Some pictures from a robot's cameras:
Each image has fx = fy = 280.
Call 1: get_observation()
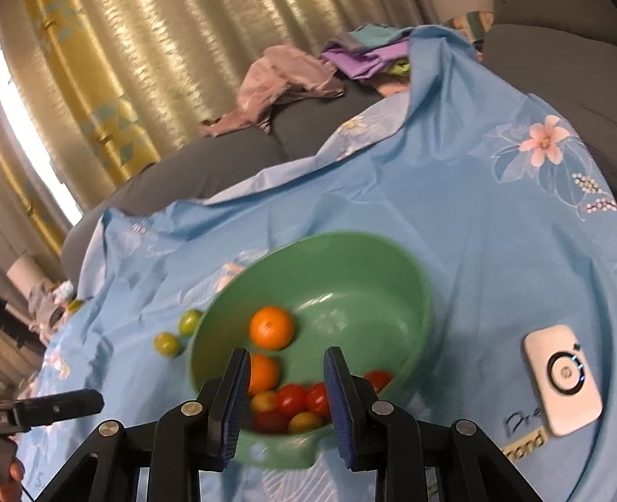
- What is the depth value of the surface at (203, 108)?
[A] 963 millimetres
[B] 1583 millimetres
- [A] 963 millimetres
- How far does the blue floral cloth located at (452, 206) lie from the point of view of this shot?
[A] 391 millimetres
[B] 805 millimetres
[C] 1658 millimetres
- [A] 391 millimetres
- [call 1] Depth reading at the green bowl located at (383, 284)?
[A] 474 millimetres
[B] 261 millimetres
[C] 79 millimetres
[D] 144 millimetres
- [B] 261 millimetres
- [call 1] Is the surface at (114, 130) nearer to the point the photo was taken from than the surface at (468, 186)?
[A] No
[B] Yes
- [A] No
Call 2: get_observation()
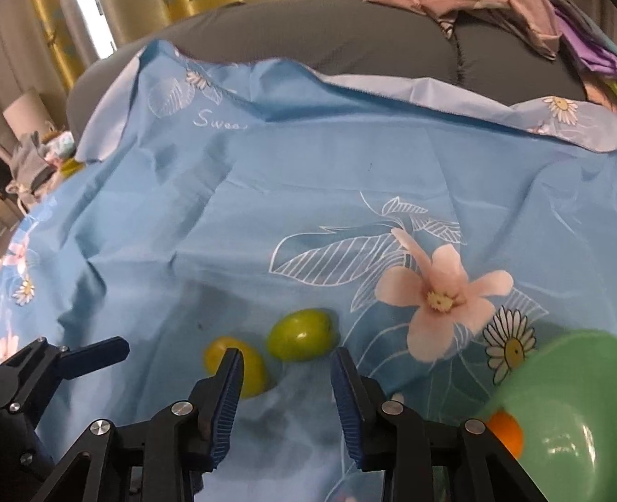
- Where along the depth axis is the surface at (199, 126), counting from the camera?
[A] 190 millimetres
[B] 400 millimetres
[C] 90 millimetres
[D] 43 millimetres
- [B] 400 millimetres
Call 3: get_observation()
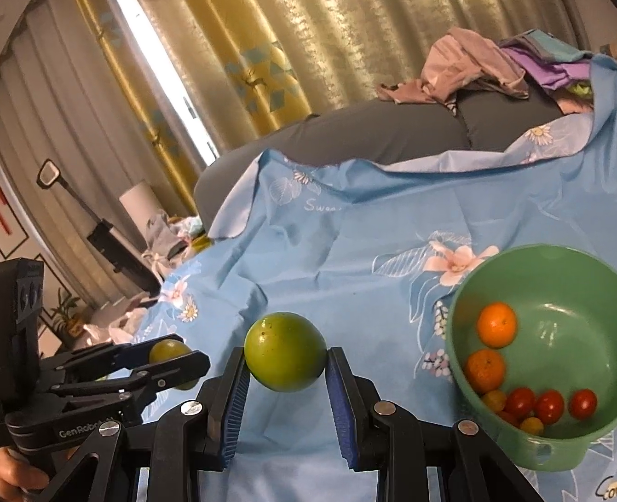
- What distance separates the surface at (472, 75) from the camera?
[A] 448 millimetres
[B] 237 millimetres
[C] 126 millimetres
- [A] 448 millimetres
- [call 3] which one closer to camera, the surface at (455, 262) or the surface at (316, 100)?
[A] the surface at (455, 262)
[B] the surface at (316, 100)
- [A] the surface at (455, 262)
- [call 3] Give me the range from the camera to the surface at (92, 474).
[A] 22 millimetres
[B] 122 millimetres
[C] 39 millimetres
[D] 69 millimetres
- [C] 39 millimetres
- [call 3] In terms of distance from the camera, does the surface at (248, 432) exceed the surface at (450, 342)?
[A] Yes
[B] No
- [A] Yes
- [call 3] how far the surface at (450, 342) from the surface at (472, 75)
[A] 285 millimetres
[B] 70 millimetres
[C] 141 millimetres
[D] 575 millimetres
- [D] 575 millimetres
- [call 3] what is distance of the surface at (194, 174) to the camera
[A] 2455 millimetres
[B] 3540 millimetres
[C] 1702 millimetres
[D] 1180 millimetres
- [D] 1180 millimetres
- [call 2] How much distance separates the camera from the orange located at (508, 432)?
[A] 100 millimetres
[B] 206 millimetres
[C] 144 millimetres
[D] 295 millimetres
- [A] 100 millimetres
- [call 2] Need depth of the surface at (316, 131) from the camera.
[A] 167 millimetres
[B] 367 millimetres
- [B] 367 millimetres
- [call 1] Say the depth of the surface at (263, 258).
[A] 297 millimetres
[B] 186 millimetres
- [A] 297 millimetres
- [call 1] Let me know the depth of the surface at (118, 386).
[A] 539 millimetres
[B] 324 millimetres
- [B] 324 millimetres
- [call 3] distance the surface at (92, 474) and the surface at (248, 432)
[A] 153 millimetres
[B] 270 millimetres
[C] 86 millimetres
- [B] 270 millimetres
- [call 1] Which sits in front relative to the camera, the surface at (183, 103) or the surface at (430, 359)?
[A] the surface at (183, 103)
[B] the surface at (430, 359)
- [B] the surface at (430, 359)
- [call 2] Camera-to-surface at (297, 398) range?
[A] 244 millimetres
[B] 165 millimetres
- [B] 165 millimetres
